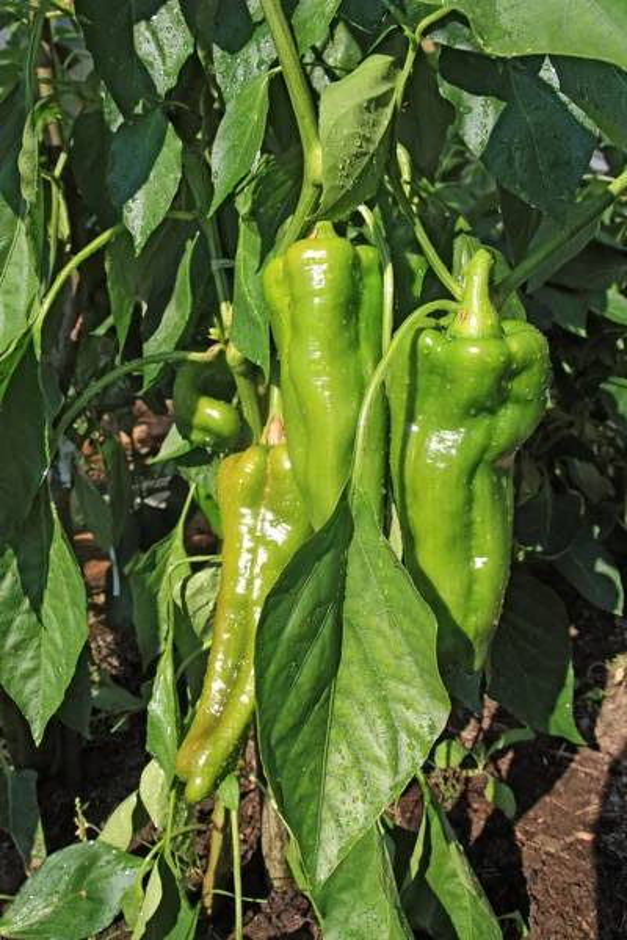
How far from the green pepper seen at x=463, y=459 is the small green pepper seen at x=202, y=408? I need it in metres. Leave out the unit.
0.137
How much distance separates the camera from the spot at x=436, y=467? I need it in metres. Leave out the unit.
0.552
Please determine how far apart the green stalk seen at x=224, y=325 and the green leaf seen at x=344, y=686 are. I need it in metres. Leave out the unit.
0.197
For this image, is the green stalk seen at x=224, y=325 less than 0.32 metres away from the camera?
no
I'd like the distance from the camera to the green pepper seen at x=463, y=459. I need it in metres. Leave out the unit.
0.551
